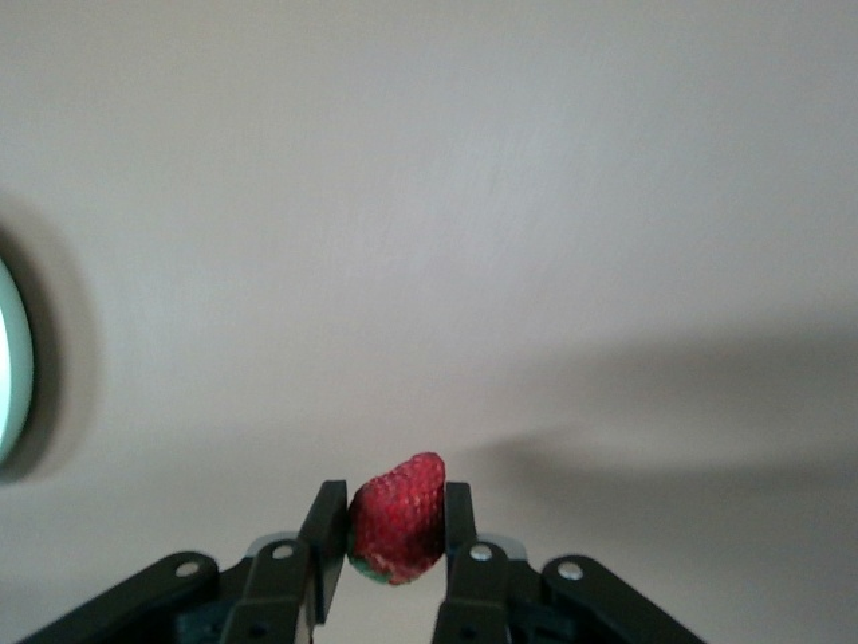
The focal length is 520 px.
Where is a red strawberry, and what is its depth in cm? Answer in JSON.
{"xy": [398, 517], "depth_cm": 14.6}
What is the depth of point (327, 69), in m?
0.239
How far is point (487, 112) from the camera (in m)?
0.217
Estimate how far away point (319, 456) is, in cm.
26.1
